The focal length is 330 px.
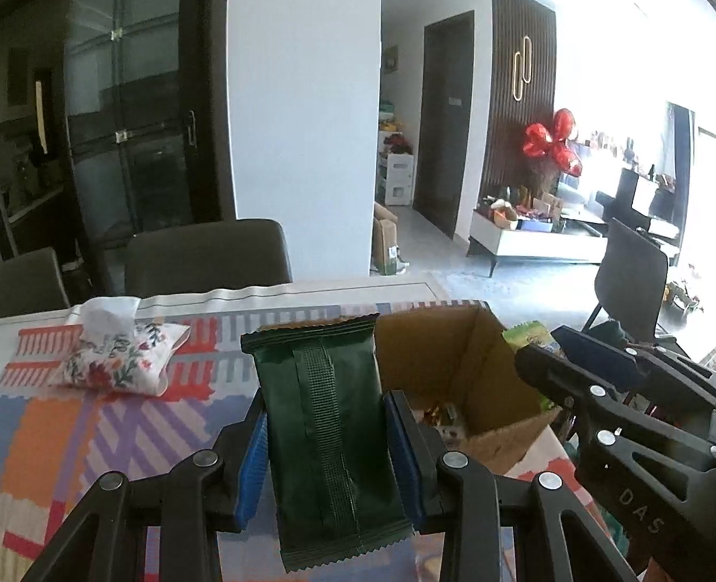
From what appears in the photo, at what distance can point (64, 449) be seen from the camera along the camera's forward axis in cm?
26.1

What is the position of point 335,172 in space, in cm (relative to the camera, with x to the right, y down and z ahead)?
(-8.8, -50.0, 130.9)

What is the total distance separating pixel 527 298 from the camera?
6.919 ft

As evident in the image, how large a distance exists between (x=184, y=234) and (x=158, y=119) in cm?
88.5

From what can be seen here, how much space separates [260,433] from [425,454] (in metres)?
0.051

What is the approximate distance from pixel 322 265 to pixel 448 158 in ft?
6.705

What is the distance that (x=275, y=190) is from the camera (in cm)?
127.9

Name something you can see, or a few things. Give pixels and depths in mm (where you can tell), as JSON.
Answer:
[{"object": "green pack", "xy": [327, 432], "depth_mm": 104}, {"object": "table", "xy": [41, 432]}]

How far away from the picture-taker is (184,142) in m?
1.145

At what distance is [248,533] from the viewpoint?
24.1 centimetres

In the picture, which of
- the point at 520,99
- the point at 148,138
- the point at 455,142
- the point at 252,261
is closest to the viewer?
the point at 252,261

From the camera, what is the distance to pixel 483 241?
235.0cm

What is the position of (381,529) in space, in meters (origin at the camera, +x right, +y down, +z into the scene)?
(0.010, 0.083, 0.093)

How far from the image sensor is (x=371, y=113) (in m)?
1.213

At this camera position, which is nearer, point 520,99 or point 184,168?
point 184,168

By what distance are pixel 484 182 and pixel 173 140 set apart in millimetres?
2145

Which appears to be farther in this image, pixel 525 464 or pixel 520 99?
pixel 520 99

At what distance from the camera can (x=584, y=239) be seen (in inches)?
93.86
